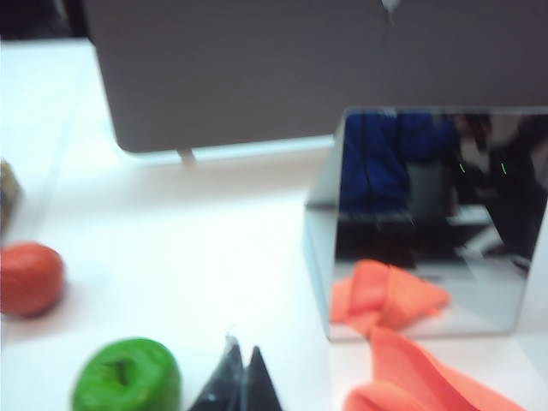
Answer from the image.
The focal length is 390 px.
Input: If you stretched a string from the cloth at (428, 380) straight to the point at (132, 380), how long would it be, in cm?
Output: approximately 24.5 centimetres
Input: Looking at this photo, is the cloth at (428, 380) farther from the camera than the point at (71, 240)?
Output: no
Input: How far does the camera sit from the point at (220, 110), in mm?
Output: approximately 603 millimetres
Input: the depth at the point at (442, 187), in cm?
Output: approximately 34.8 centimetres
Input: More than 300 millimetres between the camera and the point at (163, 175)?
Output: yes
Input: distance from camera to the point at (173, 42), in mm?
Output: approximately 523 millimetres
